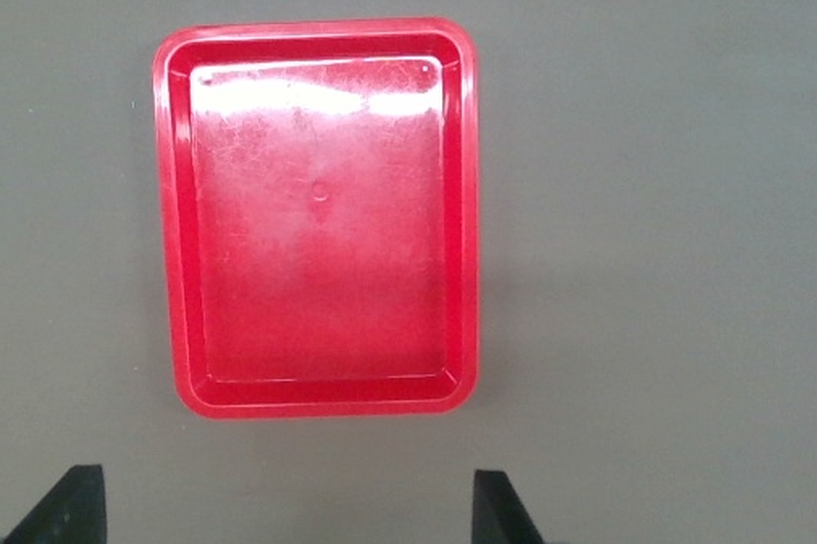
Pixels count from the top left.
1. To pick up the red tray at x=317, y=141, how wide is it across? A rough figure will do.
26 centimeters
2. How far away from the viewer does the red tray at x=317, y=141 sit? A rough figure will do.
54 centimeters
